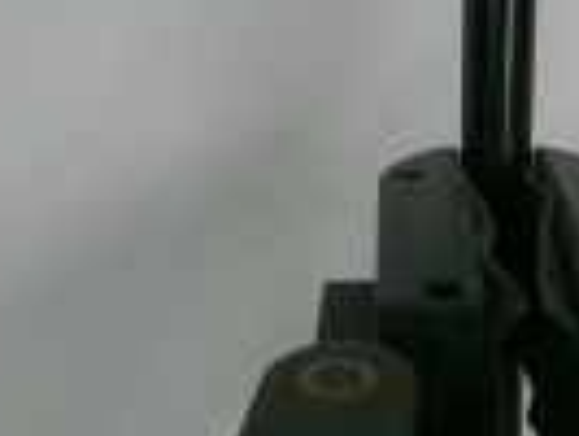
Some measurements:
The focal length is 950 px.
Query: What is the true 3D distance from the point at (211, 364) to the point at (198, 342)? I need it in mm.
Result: Roughly 4mm.
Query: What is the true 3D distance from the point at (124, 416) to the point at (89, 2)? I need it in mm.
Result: Roughly 57mm.
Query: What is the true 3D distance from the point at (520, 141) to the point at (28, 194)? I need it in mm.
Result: Roughly 70mm.
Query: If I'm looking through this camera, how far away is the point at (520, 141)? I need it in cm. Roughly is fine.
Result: I'd say 9cm.
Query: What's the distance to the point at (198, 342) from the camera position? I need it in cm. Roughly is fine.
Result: The camera is 14cm from the point at (198, 342).
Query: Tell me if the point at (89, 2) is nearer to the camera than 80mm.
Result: no
